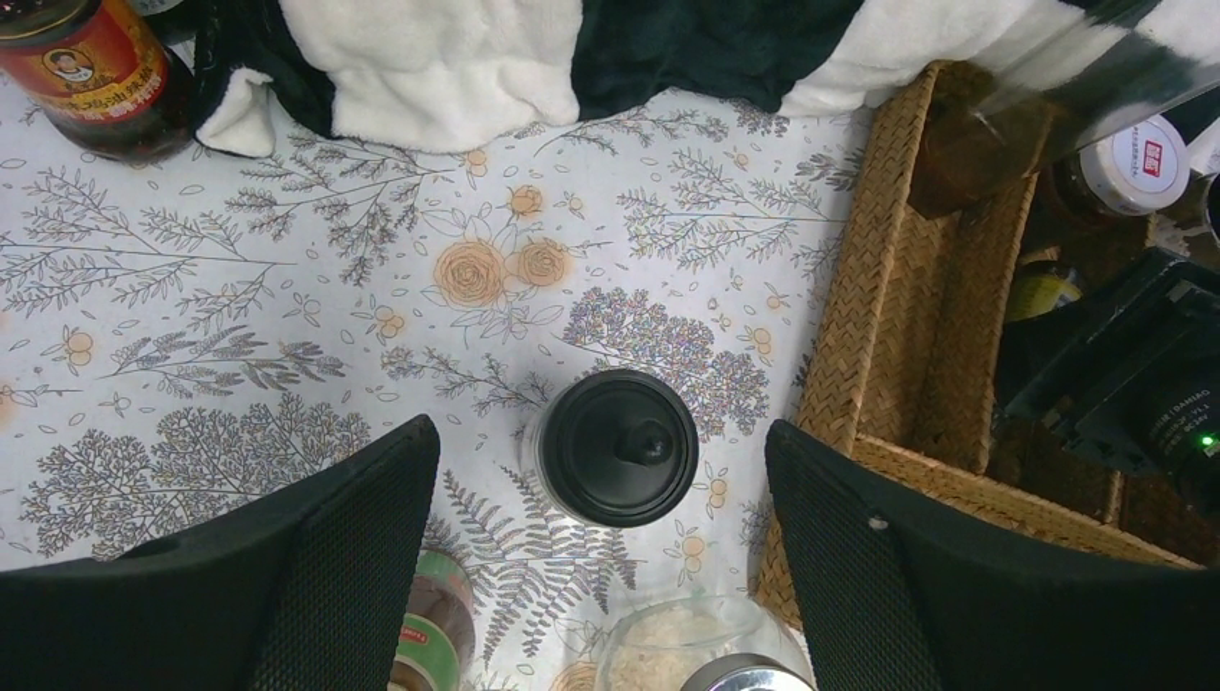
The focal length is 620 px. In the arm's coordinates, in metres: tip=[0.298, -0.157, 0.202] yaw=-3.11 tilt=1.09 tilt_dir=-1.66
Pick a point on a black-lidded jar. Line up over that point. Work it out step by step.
Black-lidded jar: at (612, 438)
Going straight down, the gripper lands at: (551, 447)
Error right in the image ≈ 0.022 m
Error up in the image ≈ 0.003 m
Image right, in the arm's axes = (cos(yaw), sin(yaw)) = (cos(-3.11), sin(-3.11)) = (-1.000, -0.032)
Image up, in the arm's axes = (-sin(yaw), cos(yaw)) = (0.032, -1.000)
Move = error right · image right + error up · image up = 0.022 · (-1.000, -0.032) + 0.003 · (0.032, -1.000) = (-0.022, -0.004) m
New position = tip + move = (0.298, -0.157) + (-0.022, -0.004) = (0.276, -0.161) m
Length of the move = √((-0.022)² + (-0.004)²) = 0.022 m
Lined up to begin with (within 0.02 m)? 0.022 ≥ 0.02, so no
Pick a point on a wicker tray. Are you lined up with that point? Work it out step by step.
Wicker tray: at (895, 402)
Going straight down, the gripper lands at: (551, 447)
Error right in the image ≈ 0.234 m
Error up in the image ≈ 0.038 m
Image right, in the arm's axes = (cos(yaw), sin(yaw)) = (cos(-3.11), sin(-3.11)) = (-1.000, -0.032)
Image up, in the arm's axes = (-sin(yaw), cos(yaw)) = (0.032, -1.000)
Move = error right · image right + error up · image up = 0.234 · (-1.000, -0.032) + 0.038 · (0.032, -1.000) = (-0.233, -0.045) m
New position = tip + move = (0.298, -0.157) + (-0.233, -0.045) = (0.065, -0.202) m
Length of the move = √((-0.233)² + (-0.045)²) = 0.237 m
Lined up (within 0.02 m)? 0.237 ≥ 0.02, so no
